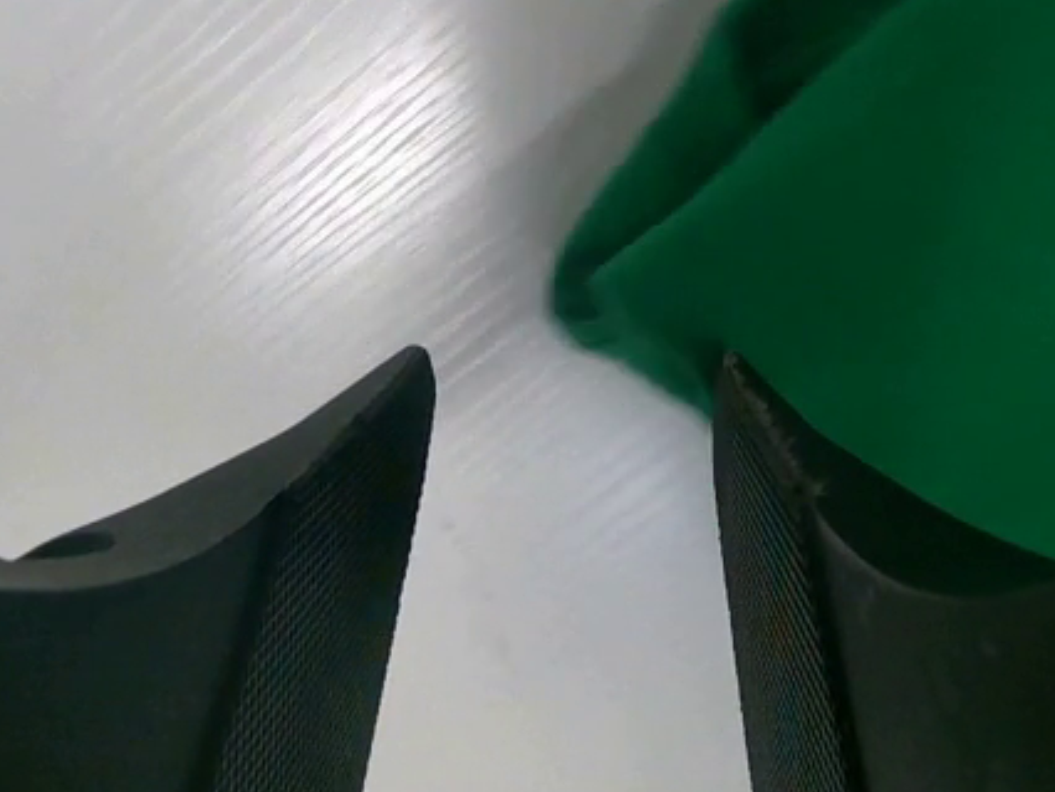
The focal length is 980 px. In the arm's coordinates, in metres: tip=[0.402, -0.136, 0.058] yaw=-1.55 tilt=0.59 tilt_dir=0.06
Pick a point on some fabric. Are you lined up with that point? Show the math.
Fabric: at (1019, 172)
Where the gripper would land: (580, 280)
Offset right in the picture ≈ 0.078 m
Offset up in the picture ≈ 0.024 m
Picture right, in the arm's axes = (cos(yaw), sin(yaw)) = (cos(-1.55), sin(-1.55)) = (0.021, -1.000)
Picture up, in the arm's axes = (-sin(yaw), cos(yaw)) = (1.000, 0.021)
Move = offset right · picture right + offset up · picture up = 0.078 · (0.021, -1.000) + 0.024 · (1.000, 0.021) = (0.026, -0.077) m
New position = tip + move = (0.402, -0.136) + (0.026, -0.077) = (0.428, -0.213) m
Distance to move = √(0.026² + (-0.077)²) = 0.081 m
Lined up (within 0.02 m)? 0.081 ≥ 0.02, so no
